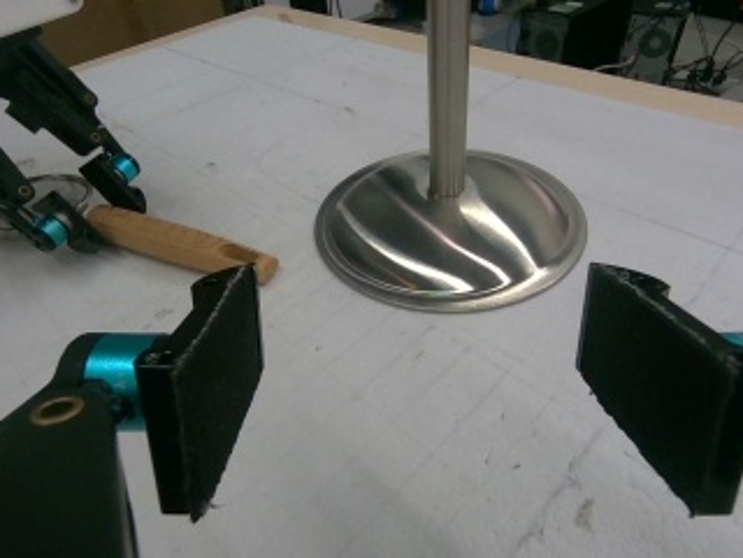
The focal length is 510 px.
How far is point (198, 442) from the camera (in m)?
0.072
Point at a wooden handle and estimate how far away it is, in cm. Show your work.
Location: (142, 233)
Opposite edges: (175, 264), (186, 226)
Size in the image = √((186 − 175)² + (264 − 226)²) = 40 px
Real size ≈ 2.1 cm
Distance = focal length × real size / size in the image = 510 × 2.1 / 40 = 26.8 cm
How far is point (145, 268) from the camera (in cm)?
27.5
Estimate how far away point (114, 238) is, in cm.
27.8
